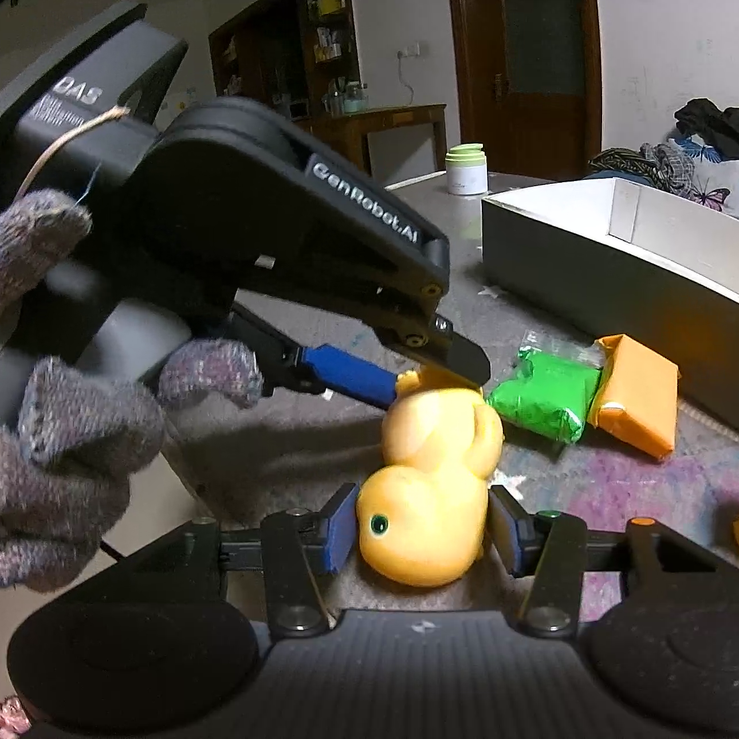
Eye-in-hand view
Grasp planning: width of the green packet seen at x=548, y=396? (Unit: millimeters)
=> Something like 43 mm.
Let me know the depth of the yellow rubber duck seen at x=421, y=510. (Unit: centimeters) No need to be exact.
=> It's 12 cm away.
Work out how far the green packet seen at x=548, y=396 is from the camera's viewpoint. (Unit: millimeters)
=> The green packet seen at x=548, y=396 sits about 193 mm away.
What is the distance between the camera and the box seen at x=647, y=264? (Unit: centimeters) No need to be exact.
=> About 21 cm from the camera.
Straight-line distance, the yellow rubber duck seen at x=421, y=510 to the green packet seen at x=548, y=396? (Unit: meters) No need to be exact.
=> Straight line: 0.10 m.
